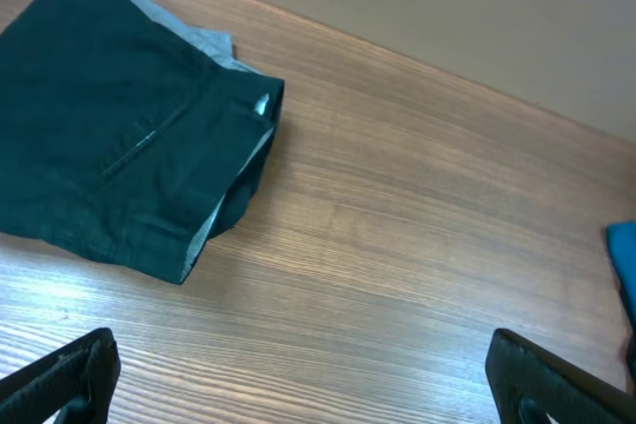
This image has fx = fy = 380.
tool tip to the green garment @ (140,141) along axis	293 mm
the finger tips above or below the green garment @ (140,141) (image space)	below
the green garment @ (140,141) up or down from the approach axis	down
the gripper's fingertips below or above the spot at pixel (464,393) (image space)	above
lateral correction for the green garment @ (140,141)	162 mm to the left
